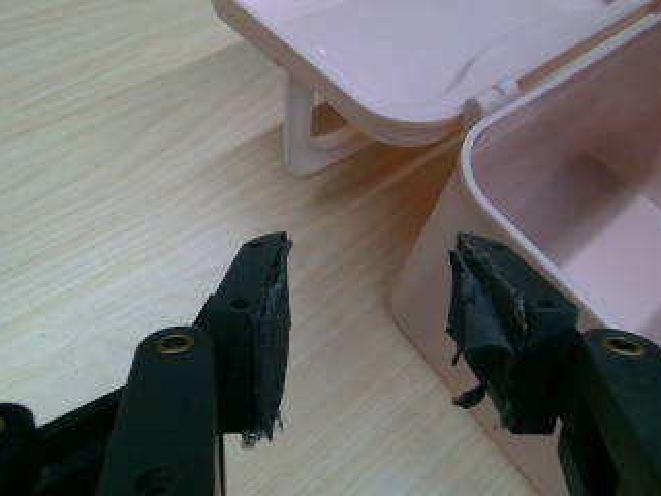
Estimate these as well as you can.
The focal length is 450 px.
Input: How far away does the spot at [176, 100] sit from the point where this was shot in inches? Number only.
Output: 12.0
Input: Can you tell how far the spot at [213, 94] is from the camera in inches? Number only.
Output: 12.2
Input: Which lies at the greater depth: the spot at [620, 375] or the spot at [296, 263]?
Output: spot at [296, 263]
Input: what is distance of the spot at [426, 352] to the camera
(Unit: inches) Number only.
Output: 9.2
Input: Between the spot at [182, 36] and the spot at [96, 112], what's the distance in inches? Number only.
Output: 3.6
